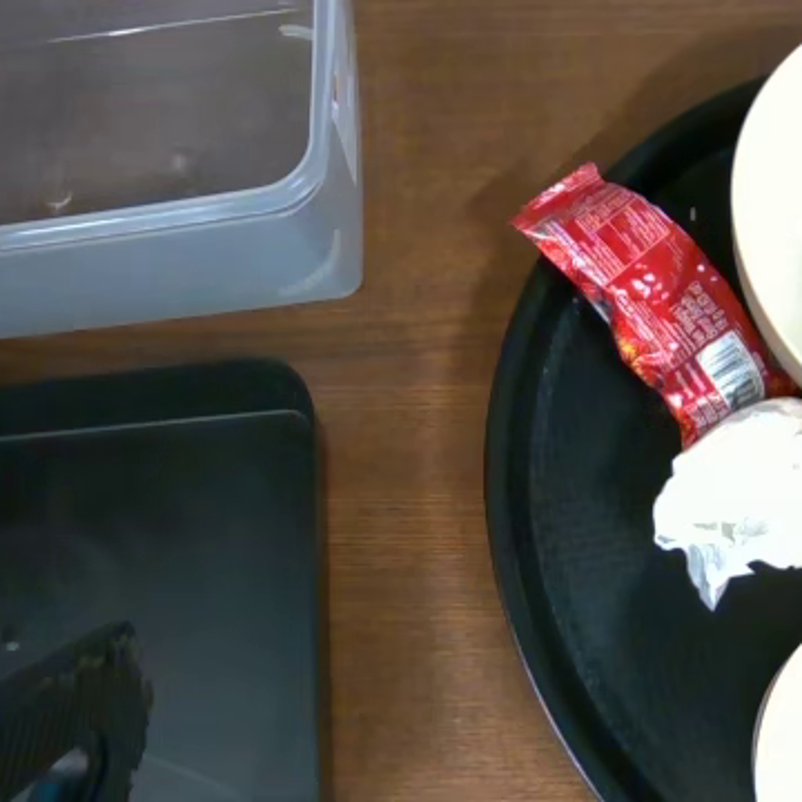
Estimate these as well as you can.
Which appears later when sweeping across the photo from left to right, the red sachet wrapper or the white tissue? the white tissue
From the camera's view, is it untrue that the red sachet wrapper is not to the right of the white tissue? no
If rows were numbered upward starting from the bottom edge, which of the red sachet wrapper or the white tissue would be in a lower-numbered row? the white tissue
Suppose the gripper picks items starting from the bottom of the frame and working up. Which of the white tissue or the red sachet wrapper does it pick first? the white tissue
